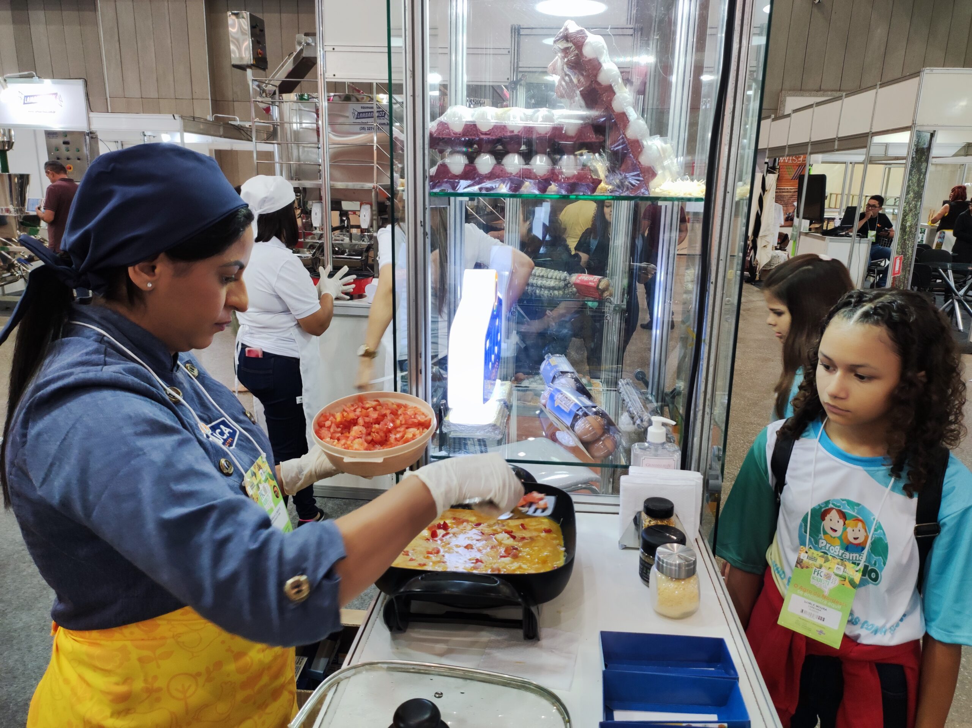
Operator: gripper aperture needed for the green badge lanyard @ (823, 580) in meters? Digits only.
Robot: 0.11
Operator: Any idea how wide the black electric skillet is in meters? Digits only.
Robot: 0.30
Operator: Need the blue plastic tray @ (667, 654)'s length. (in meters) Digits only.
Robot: 0.19
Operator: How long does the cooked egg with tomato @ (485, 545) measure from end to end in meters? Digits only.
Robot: 0.27
